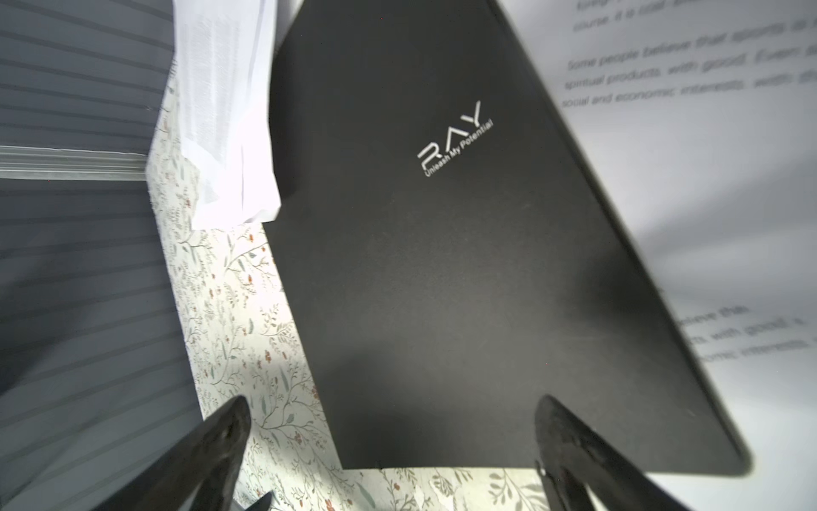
Counting only the direction the gripper points, the large matte black folder near (472, 295) is ahead of the jaw tips by seven centimetres.
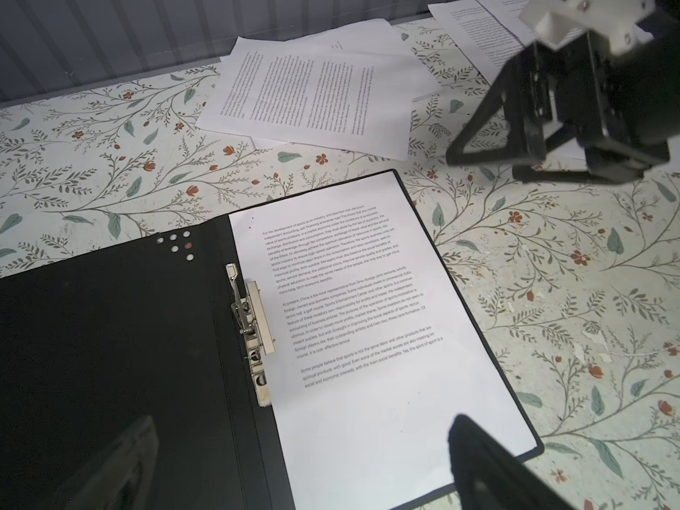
Counting only the direction the gripper points, the black folder near (82, 410) is ahead of the jaw tips by thirteen centimetres.
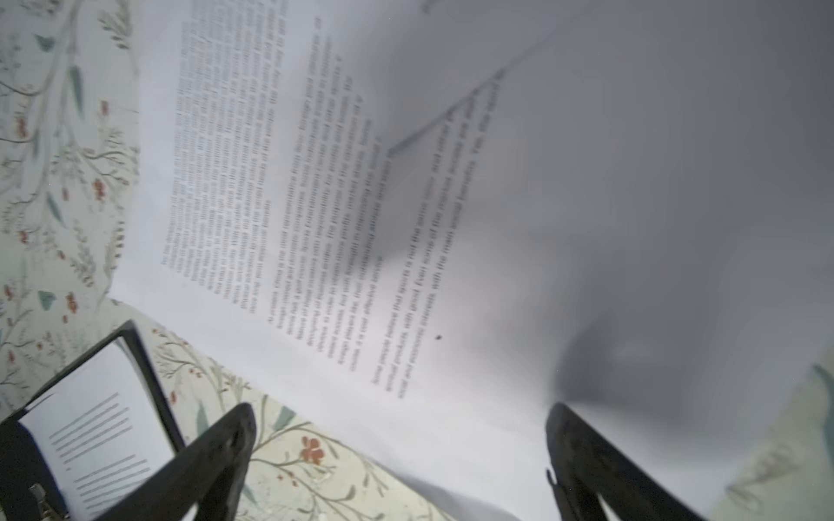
Counting only the direction the gripper points, the paper near (94, 424) is ahead of the jaw tips by ten centimetres.
